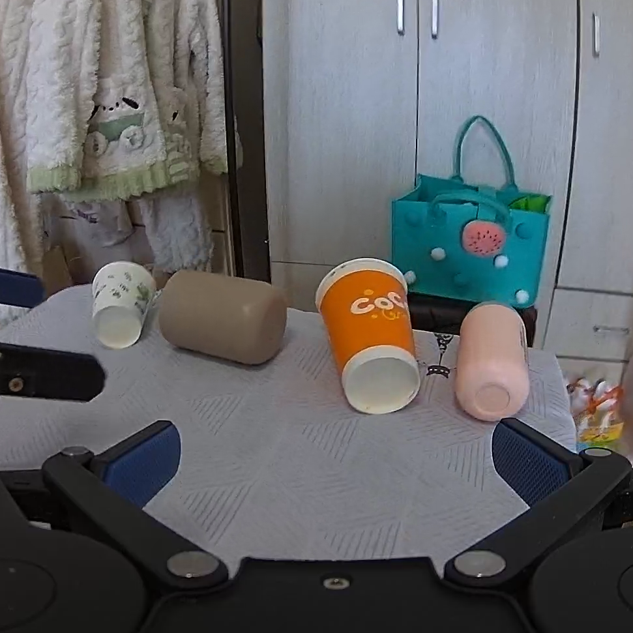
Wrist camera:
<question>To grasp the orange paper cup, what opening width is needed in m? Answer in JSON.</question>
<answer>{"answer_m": 0.067}</answer>
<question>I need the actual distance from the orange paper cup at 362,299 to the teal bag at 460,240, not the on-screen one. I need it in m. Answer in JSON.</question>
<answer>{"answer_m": 0.525}</answer>
